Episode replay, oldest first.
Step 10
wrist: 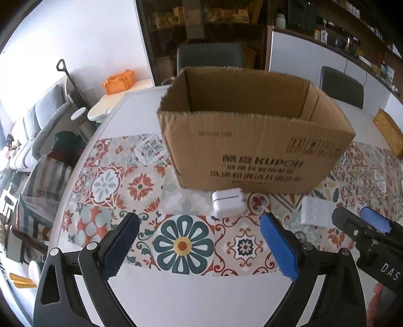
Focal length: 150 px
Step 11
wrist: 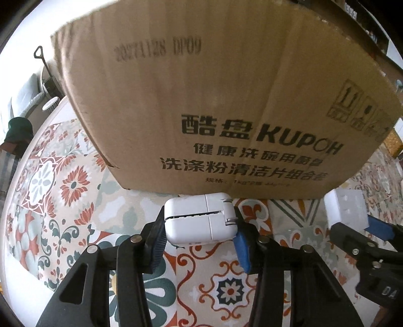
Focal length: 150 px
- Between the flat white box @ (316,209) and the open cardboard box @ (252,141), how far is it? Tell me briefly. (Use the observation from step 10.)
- ~17.3 cm
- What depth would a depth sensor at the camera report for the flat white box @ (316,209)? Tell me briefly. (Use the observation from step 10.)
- 19.6 cm.
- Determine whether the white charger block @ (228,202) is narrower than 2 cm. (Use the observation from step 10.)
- no
